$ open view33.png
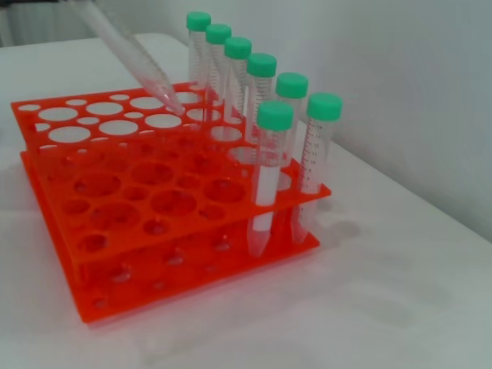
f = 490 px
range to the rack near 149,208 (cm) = 31
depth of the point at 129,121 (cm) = 41
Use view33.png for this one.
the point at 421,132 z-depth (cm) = 44
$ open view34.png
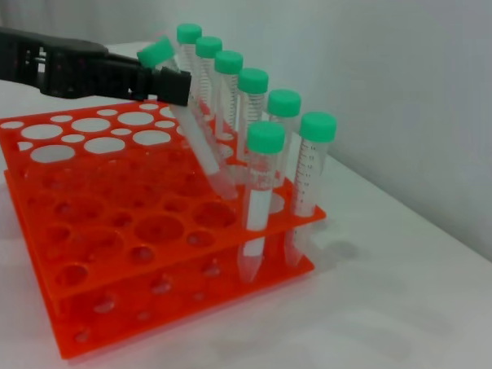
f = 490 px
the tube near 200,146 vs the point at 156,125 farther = point at 156,125
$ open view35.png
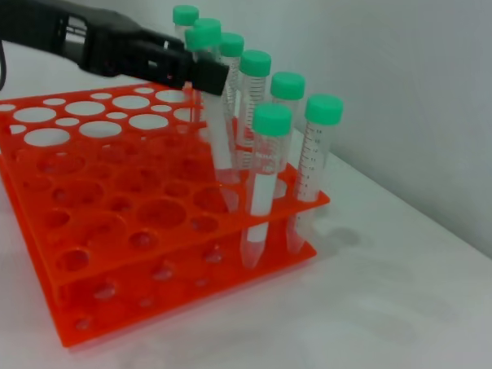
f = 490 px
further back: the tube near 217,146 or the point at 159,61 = tube near 217,146
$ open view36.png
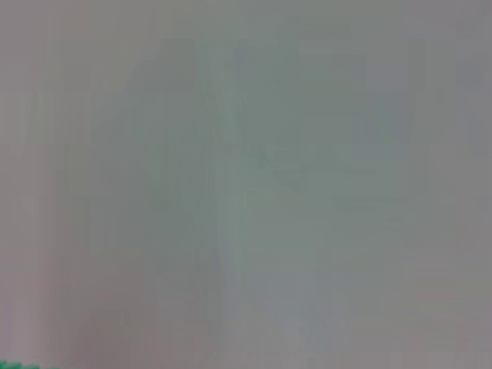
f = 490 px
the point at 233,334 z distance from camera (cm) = 59
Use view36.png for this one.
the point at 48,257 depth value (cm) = 71
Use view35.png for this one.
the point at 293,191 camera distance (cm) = 32
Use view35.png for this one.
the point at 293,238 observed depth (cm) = 34
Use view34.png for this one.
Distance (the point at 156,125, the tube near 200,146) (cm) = 12
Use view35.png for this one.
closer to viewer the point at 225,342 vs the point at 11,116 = point at 225,342
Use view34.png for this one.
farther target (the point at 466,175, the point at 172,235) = point at 466,175
